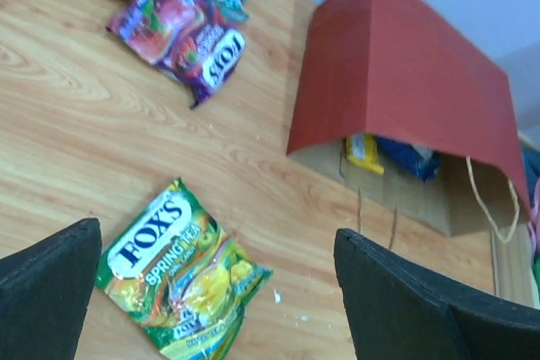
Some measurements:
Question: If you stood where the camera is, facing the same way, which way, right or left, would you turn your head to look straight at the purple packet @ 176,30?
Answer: Left

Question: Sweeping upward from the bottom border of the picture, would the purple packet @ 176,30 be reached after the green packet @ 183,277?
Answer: Yes

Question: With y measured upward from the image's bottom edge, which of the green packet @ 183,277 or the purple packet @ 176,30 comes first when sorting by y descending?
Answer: The purple packet

